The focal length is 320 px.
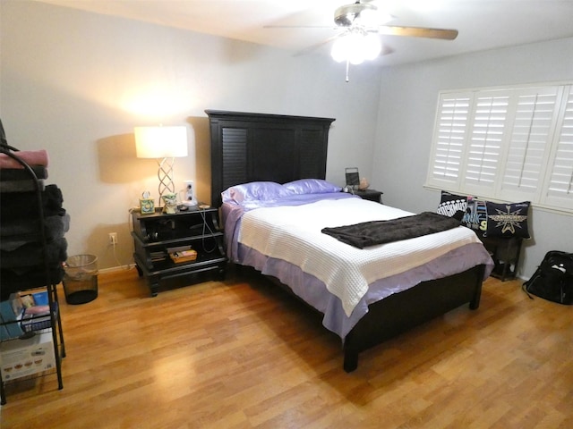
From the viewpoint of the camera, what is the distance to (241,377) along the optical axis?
6.24 feet

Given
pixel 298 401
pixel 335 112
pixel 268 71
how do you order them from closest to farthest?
1. pixel 298 401
2. pixel 268 71
3. pixel 335 112

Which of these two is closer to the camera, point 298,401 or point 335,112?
point 298,401

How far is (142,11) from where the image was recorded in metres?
2.68

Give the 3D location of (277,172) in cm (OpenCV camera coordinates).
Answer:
(-10, -50, 383)

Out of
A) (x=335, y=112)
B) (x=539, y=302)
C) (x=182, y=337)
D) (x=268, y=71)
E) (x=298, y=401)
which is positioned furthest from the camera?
(x=335, y=112)

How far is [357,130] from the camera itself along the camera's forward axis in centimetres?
458

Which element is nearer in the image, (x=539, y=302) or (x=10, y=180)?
(x=10, y=180)

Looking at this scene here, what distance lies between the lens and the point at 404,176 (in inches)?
177

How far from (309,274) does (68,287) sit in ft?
6.57

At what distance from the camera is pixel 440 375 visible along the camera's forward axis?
1968 mm

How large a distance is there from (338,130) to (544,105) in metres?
2.20

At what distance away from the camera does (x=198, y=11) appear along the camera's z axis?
8.59 feet

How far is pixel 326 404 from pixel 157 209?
2.23 m

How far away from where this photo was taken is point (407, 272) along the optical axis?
2.10 m

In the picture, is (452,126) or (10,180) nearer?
(10,180)

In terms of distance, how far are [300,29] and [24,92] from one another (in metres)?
2.36

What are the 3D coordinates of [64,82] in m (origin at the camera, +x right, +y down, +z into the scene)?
(-1.86, -1.11, 2.72)

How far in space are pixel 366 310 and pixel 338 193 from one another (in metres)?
2.21

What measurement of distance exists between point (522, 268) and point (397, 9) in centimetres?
284

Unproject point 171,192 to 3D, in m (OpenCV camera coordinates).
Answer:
(-1.19, -0.23, 3.35)

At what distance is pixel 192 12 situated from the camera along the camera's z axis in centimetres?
266

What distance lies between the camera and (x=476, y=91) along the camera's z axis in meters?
3.59
